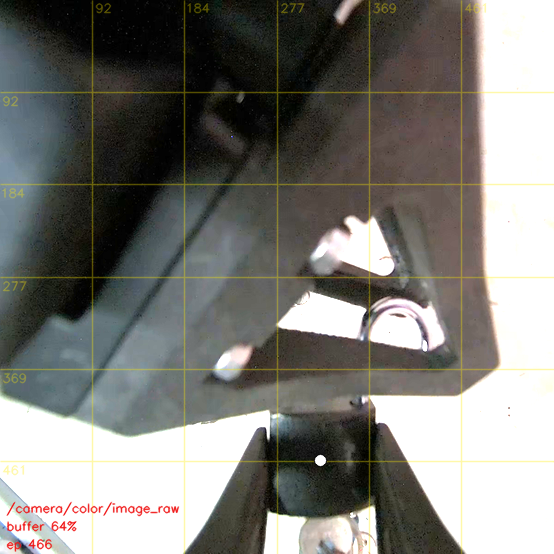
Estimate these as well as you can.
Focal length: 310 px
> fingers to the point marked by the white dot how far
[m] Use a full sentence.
The gap from the gripper tips to the point marked by the white dot is around 0.012 m.
